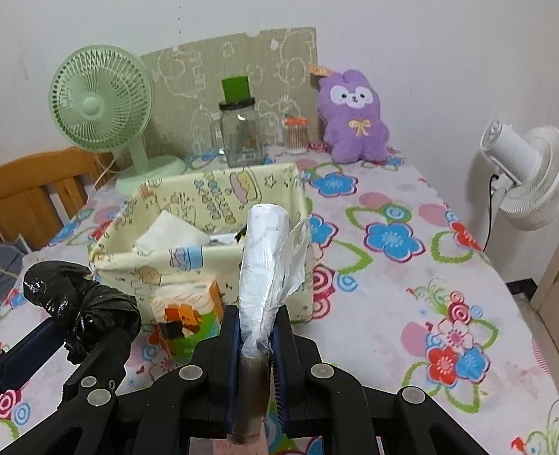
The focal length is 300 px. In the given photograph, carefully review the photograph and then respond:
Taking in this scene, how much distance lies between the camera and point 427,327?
24.9 centimetres

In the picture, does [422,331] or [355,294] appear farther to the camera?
[355,294]

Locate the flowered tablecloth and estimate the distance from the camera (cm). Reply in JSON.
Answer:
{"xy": [400, 295], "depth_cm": 28.7}

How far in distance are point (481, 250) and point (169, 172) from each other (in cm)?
59.8

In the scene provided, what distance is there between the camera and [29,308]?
0.302 meters

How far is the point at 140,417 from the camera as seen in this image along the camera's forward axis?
5.8 centimetres

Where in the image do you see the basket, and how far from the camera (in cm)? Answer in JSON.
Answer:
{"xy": [122, 261], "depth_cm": 21.9}

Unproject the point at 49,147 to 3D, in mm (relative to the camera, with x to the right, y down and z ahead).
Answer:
(-678, -251, 663)

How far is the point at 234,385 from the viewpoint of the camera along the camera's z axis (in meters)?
0.077

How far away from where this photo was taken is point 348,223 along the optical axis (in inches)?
15.83

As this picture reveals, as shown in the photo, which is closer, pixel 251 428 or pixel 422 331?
pixel 251 428

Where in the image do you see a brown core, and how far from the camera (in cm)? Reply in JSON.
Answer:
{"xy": [251, 398], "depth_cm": 9.3}

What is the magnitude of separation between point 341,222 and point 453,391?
267mm

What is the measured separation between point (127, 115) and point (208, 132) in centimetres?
25.8

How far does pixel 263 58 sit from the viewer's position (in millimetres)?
594

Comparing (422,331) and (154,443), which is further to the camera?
(422,331)

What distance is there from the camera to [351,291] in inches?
11.84

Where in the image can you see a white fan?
[534,179]

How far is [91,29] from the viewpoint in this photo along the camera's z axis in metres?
0.503

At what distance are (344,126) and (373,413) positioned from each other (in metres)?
0.559

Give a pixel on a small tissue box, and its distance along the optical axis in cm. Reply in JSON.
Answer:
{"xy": [186, 314], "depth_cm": 21.8}

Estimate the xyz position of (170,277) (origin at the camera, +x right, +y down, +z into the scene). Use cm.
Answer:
(-9.1, 4.2, 23.3)
